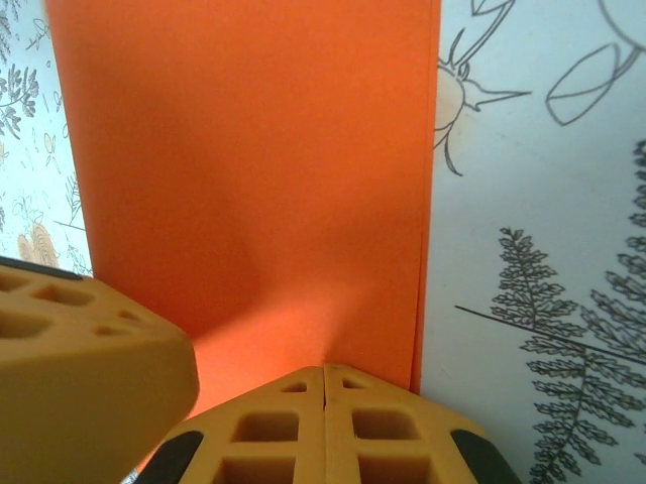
Could you tell me how far apart the spot at pixel (237, 94) and the spot at pixel (456, 132) really are (mm)? A rough figure will do.
53
Distance, the spot at pixel (388, 390) to the spot at pixel (359, 406) (mm)? A rough figure will do.
8
Estimate depth: the spot at pixel (437, 106). Report lengths in mm. A rough figure will do.
64
does the camera sit more than 140mm from the spot at pixel (388, 390)
Write 1 for yes and 0 for no.
0
What is the Euclidean distance between the spot at pixel (437, 106) and the spot at pixel (467, 381) (mm)? A rough figure will do.
48
Range to the spot at pixel (456, 132) (mm)? A rough figure will do.
62
what depth is the spot at pixel (359, 406) at
Report lengths in mm. A rough figure will do.
72
What's the depth of the spot at pixel (417, 311) in this frame (mm)? A rough figure will do.
74
